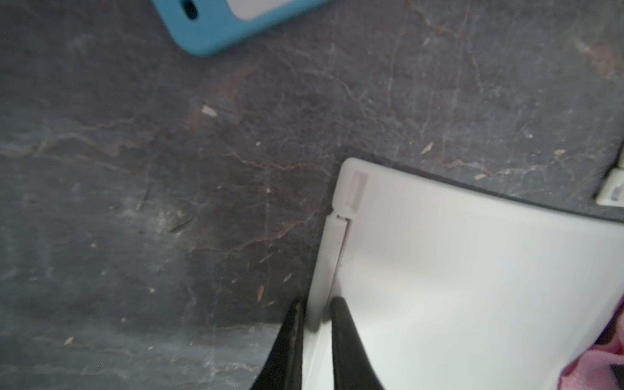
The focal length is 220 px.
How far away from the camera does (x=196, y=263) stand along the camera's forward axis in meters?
0.074

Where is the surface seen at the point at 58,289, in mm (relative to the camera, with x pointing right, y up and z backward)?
(-79, -29, -67)

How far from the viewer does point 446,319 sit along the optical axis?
0.373 ft

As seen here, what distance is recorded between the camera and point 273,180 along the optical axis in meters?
0.072

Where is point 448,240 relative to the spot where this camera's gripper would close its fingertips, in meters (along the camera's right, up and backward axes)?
(0.063, 0.029, -0.005)

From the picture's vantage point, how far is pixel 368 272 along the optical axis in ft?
0.316

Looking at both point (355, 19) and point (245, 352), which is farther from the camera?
point (245, 352)

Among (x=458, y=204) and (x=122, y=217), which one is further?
(x=458, y=204)

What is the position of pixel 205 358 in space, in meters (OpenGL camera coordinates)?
(-0.043, -0.062, -0.087)

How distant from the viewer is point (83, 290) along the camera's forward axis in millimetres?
69

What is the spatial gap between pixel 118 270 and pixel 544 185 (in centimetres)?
17.2

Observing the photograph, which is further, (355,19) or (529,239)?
(529,239)

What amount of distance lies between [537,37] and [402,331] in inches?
4.97

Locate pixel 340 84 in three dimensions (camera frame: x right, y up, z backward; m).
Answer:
(0.008, 0.031, -0.067)

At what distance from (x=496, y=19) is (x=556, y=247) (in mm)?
116

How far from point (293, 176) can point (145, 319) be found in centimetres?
7.0

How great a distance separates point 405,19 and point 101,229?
10.9 centimetres

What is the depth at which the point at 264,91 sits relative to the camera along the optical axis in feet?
0.208

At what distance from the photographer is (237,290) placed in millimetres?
81

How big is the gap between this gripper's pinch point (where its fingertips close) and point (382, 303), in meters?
0.034

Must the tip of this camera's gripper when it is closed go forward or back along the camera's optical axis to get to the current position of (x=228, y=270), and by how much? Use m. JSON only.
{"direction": "back", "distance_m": 0.018}

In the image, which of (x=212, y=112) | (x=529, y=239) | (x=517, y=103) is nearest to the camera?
(x=212, y=112)

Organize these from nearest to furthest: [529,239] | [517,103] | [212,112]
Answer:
[212,112] → [517,103] → [529,239]

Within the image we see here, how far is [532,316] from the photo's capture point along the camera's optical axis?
0.130 meters

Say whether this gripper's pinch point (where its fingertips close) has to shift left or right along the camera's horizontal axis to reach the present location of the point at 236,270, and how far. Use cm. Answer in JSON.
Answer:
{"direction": "left", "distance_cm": 2.8}

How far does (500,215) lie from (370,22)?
0.331 ft

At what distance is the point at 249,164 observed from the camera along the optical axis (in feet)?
0.225
